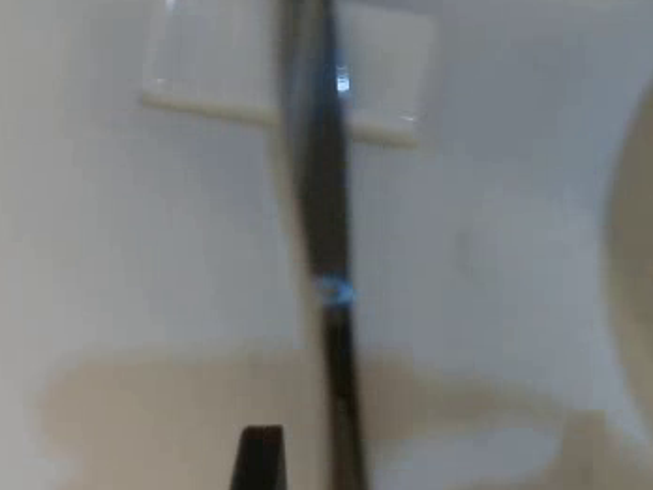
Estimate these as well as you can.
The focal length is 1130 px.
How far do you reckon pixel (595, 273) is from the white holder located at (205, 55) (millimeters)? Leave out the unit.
118
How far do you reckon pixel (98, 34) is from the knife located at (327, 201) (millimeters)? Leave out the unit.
80
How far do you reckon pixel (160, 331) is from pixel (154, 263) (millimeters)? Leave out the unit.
18
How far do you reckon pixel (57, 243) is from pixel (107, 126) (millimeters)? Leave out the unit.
35
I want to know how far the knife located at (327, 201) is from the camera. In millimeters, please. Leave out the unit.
300
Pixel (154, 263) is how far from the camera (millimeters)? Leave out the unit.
306
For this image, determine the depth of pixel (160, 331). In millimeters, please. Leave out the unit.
304
